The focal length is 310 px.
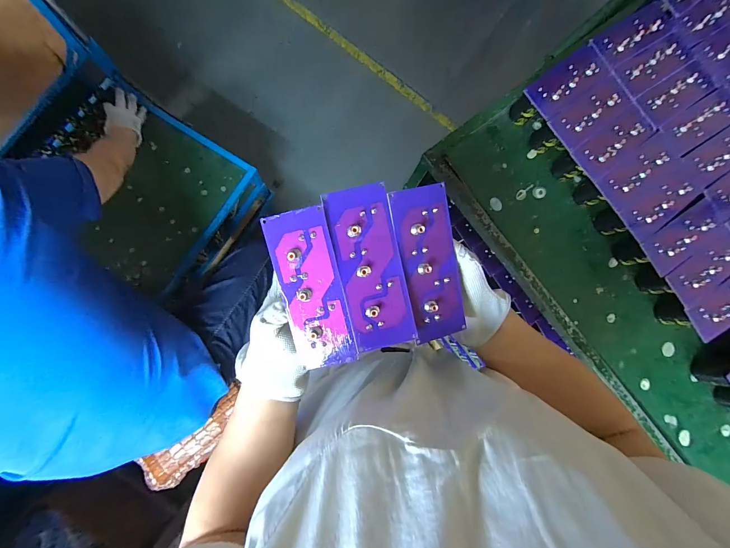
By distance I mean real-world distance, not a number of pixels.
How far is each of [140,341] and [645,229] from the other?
81.1 centimetres

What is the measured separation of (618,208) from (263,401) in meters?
0.522

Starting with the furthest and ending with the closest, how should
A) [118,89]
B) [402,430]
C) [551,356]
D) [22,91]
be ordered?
[118,89], [22,91], [551,356], [402,430]

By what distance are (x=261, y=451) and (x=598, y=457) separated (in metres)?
0.274

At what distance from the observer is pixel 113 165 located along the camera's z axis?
73.5cm

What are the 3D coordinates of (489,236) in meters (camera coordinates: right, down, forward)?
(0.184, -0.056, 0.464)

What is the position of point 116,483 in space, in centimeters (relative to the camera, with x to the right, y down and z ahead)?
(-82.1, 69.1, 103.4)

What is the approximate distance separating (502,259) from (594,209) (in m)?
0.173

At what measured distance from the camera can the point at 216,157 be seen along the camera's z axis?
100.9 cm

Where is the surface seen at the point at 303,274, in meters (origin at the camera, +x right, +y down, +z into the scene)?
(-0.052, 0.001, 0.267)

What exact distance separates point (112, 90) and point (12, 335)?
0.955m

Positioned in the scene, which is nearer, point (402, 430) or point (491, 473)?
point (491, 473)

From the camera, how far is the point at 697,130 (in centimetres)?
46.9

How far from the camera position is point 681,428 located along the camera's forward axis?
473 mm

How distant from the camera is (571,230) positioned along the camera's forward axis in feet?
1.593

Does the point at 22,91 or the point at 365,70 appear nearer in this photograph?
the point at 22,91

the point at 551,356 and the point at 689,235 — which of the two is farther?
the point at 689,235

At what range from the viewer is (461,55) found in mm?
1806

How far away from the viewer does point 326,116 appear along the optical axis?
1658 millimetres

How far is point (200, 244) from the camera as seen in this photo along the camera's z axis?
100.3cm

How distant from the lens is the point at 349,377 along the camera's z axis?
37.6 centimetres

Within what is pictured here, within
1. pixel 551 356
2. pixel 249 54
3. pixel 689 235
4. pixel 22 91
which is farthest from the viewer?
pixel 249 54

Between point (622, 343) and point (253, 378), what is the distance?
1.746 ft
